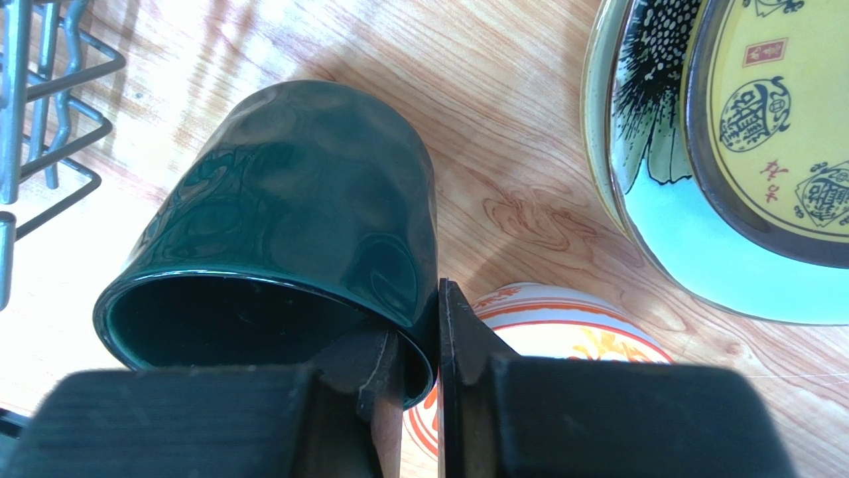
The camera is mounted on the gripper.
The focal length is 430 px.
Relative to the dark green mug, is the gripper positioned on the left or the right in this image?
Right.
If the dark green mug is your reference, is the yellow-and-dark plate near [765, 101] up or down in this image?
Up.
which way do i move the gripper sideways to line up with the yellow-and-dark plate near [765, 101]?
Right.
